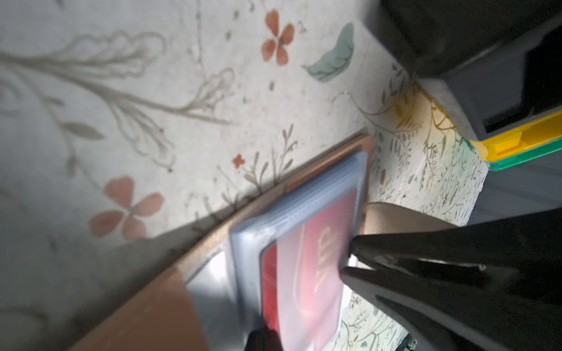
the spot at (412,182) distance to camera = 0.210 m
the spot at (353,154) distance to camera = 0.114 m
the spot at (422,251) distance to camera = 0.112 m
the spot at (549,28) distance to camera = 0.073 m
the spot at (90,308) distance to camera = 0.054 m
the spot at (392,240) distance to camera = 0.117 m
